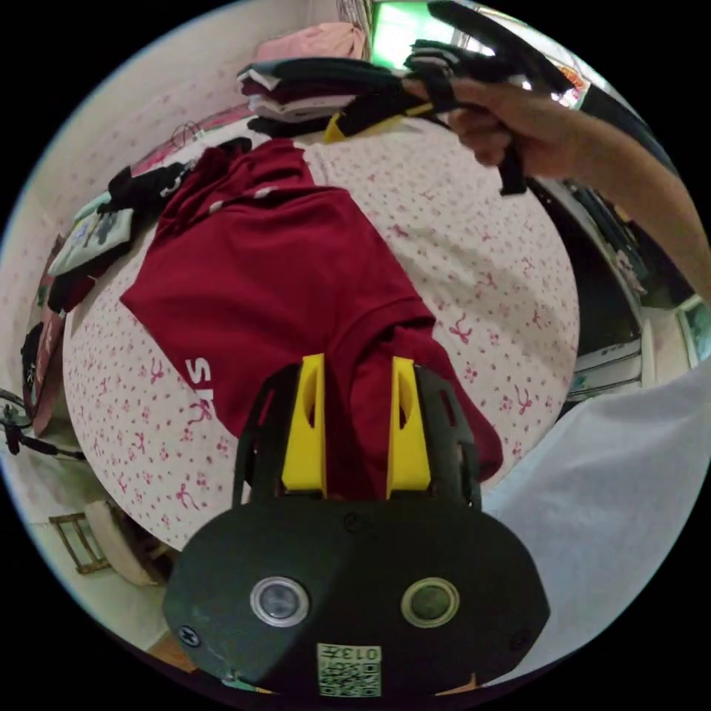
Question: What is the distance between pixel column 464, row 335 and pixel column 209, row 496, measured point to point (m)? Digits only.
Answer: 0.34

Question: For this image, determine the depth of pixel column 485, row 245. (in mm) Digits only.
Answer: 263

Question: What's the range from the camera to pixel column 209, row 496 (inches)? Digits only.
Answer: 6

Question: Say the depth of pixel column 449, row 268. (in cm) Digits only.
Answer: 24

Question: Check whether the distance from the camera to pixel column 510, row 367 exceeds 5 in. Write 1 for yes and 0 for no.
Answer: 1

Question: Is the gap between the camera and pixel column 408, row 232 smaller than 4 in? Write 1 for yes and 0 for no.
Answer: 0

